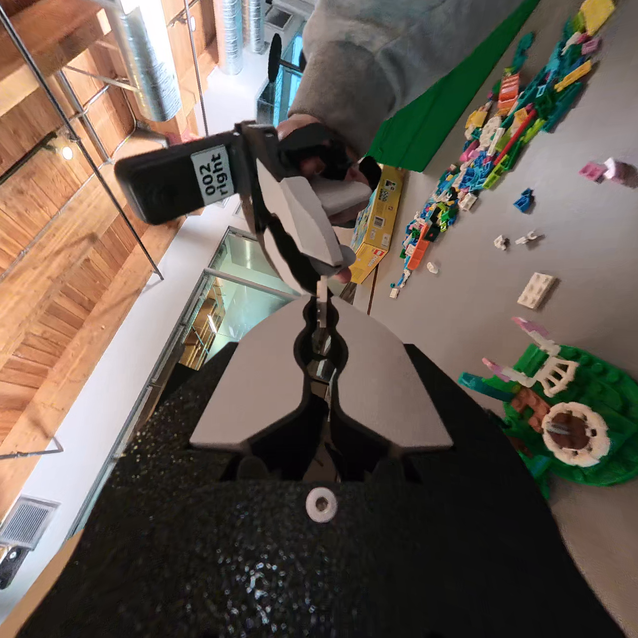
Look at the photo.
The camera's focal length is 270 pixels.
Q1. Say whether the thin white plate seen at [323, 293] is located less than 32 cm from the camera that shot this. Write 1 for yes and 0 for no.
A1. 1

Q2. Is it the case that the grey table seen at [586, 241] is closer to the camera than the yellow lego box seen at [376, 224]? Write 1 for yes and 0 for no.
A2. 1

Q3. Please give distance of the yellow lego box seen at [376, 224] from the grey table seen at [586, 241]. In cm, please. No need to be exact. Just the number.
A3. 47

